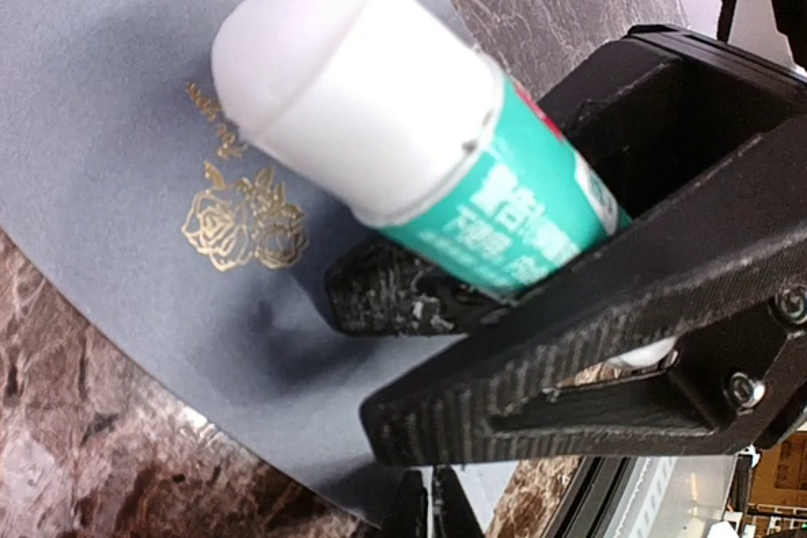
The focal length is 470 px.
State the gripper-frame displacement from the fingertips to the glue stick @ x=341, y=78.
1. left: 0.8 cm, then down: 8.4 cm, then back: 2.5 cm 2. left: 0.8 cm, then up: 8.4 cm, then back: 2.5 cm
2
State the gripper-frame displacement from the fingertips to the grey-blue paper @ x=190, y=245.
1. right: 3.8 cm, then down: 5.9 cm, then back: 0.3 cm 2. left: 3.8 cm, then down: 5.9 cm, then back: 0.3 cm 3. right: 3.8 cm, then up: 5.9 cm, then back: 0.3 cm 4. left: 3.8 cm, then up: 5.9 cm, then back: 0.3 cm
4
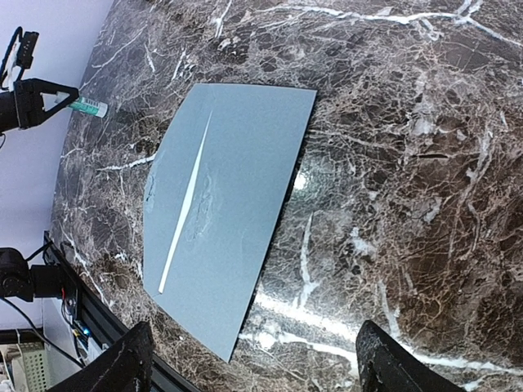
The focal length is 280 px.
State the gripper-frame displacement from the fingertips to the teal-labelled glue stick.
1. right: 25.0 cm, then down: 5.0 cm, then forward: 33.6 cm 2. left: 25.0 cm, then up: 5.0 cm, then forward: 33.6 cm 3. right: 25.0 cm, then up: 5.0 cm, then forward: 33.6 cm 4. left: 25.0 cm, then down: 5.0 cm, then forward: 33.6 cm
2
